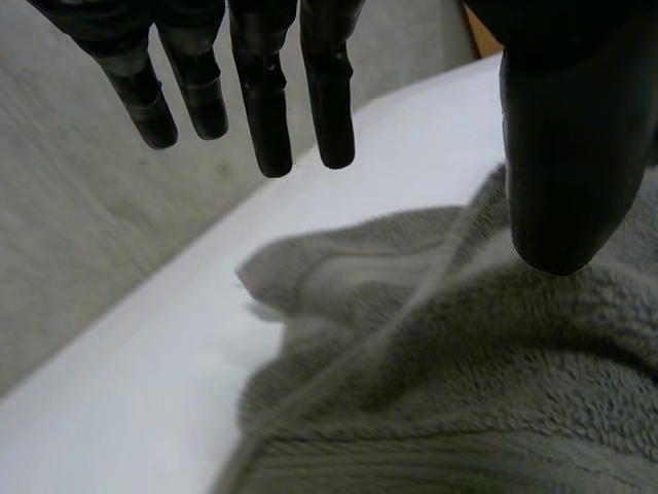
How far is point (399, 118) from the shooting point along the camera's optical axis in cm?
72.9

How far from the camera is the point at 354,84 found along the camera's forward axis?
3.114ft

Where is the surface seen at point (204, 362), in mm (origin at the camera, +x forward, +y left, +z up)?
(344, 107, -96)

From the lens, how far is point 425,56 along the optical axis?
114.7 cm

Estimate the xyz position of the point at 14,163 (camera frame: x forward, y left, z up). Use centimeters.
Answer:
(53.0, 41.8, 11.6)

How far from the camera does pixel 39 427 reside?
392 millimetres

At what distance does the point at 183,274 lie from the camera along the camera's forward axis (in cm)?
57.4

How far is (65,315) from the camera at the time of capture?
1.870 feet

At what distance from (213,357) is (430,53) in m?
1.12

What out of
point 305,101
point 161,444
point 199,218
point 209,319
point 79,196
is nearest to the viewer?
point 161,444

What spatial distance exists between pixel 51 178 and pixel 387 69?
0.80 meters

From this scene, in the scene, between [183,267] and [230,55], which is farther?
[230,55]

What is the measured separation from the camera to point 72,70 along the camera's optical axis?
57.2 centimetres

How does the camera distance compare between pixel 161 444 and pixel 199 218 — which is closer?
pixel 161 444

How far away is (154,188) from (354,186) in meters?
0.33

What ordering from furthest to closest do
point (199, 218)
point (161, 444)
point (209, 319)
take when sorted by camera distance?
point (199, 218), point (209, 319), point (161, 444)

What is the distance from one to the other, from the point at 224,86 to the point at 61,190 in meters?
0.33

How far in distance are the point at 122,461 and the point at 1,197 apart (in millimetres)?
431

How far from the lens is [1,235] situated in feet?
1.71

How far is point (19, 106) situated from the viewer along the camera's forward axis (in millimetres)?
532

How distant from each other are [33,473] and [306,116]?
732mm

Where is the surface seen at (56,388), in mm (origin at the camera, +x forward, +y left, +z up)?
(456, 313, -158)

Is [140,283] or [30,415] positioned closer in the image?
[30,415]
